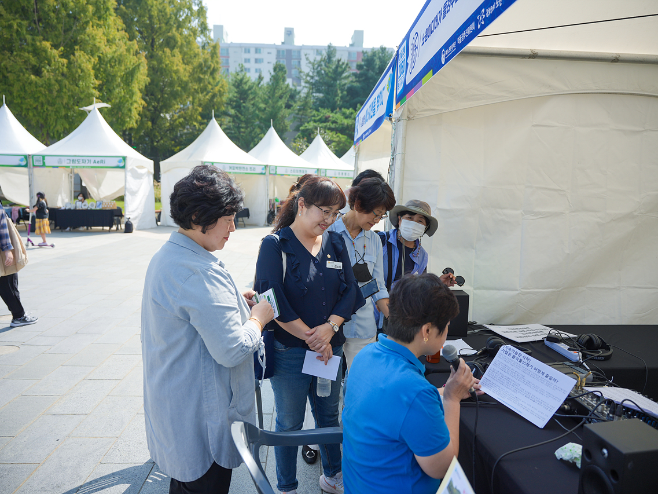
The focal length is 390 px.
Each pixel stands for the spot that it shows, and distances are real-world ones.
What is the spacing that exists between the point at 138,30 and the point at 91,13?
342 inches

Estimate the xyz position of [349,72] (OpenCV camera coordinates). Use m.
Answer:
(2.00, -17.41, 39.38)

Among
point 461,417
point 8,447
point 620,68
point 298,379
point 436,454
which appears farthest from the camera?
point 620,68

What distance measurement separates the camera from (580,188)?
3573mm

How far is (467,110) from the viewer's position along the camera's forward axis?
11.6 ft

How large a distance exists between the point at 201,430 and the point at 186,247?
693 mm

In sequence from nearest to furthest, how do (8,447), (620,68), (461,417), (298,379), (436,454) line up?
(436,454)
(461,417)
(298,379)
(8,447)
(620,68)

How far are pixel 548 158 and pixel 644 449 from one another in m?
3.02

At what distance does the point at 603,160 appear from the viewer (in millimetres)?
3549

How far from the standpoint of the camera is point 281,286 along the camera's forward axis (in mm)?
1944

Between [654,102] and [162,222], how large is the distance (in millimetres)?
16675

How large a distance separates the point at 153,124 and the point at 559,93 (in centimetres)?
2993

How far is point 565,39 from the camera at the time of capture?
3.04 m

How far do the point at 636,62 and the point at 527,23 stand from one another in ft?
4.42

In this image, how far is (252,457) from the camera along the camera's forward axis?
4.40ft

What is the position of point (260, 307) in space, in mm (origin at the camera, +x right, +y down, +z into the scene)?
(-300, 261, 1708)

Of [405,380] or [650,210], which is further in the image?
[650,210]

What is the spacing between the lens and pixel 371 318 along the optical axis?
2.48 metres

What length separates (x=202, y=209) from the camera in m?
1.43

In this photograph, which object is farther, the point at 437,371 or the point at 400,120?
the point at 400,120

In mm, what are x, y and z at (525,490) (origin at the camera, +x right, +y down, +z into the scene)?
(635, 789, 1276)

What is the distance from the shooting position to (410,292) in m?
1.43

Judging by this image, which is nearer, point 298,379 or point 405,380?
point 405,380
